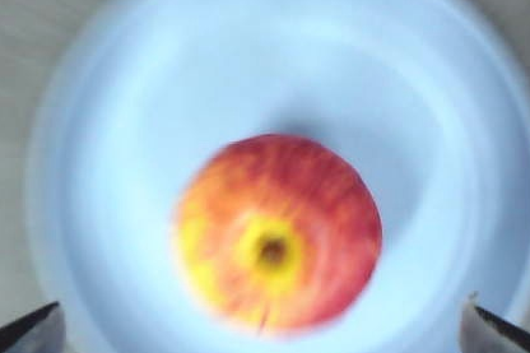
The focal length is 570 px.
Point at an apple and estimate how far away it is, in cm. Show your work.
Location: (278, 224)
Edge pixels: (196, 174), (357, 295)
Size in the image = sqrt((357 - 196)**2 + (295 - 174)**2) = 201 px
Physical size ~ 6.6 cm
Distance = focal length * physical size / size in the image = 570 * 6.6 / 201 = 18.7 cm
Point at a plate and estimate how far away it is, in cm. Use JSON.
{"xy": [324, 37], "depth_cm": 24.6}
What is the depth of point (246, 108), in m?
0.249
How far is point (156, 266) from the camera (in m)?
0.255
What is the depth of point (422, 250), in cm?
24.4
